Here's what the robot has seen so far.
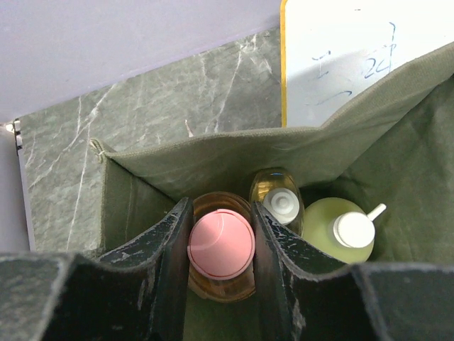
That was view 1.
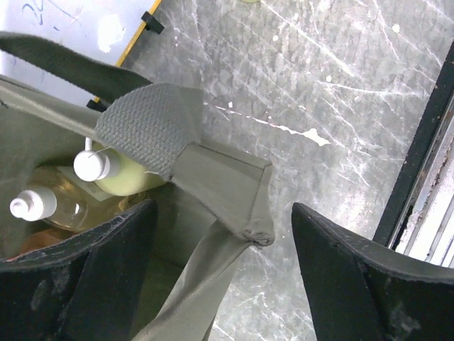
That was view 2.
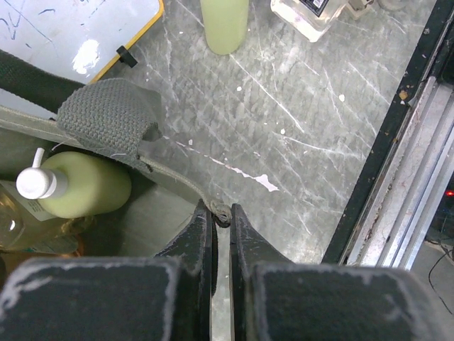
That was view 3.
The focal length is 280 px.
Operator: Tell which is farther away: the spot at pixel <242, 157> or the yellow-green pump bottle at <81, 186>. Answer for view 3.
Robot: The spot at pixel <242, 157>, I'd say.
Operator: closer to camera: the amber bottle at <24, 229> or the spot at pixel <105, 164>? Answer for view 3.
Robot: The amber bottle at <24, 229> is nearer.
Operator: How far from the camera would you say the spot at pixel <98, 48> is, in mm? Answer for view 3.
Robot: Estimated at 400 mm.
